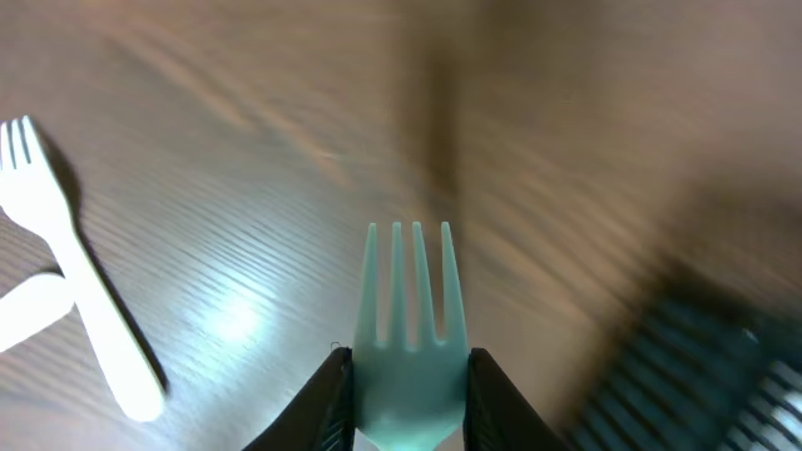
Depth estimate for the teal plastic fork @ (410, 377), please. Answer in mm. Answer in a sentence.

The teal plastic fork @ (410, 377) has a depth from the camera of 88 mm.

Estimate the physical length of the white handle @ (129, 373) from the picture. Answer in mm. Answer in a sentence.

Tip to tip, the white handle @ (129, 373) measures about 108 mm.

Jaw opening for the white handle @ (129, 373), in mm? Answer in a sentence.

Side to side, the width of the white handle @ (129, 373) is about 20 mm.

